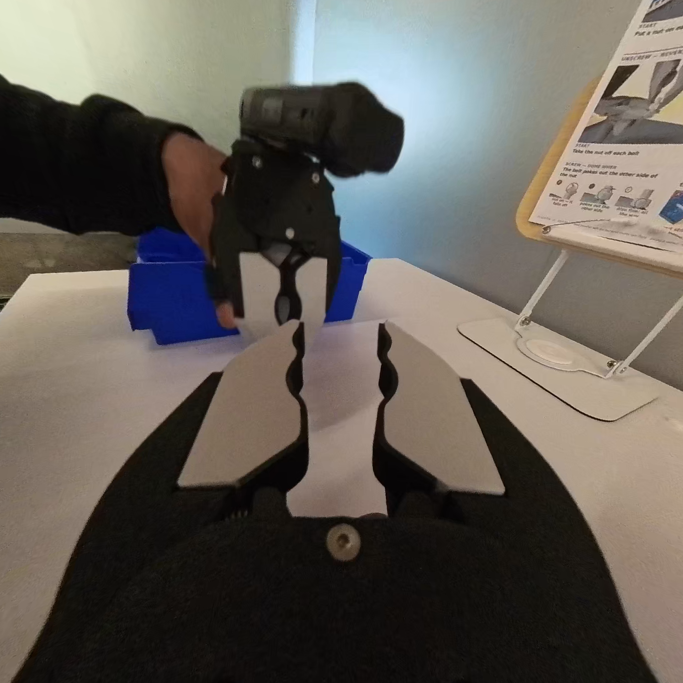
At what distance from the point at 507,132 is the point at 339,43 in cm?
72.6

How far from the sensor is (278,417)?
76mm

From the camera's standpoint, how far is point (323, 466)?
225mm

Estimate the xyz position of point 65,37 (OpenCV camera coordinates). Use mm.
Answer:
(-762, -839, 792)

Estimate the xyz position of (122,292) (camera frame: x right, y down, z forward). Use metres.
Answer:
(-0.332, -0.075, 0.434)

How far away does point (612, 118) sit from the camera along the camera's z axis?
1.194 feet

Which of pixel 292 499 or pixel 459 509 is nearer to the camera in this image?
pixel 459 509

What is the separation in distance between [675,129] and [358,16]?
88.9 centimetres

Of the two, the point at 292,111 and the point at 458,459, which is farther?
the point at 292,111

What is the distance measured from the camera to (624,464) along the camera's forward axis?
0.858 ft

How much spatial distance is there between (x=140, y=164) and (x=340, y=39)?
3.498 feet

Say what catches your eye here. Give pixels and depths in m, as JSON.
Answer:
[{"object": "stand", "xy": [554, 354], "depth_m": 0.402}, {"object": "blue bin", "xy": [177, 295], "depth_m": 0.304}]

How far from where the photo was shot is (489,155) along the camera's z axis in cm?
55.9

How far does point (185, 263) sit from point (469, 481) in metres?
0.308

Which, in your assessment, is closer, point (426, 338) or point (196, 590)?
point (196, 590)

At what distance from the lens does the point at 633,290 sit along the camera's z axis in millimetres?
414

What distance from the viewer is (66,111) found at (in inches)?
7.93

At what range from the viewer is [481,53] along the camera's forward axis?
540mm
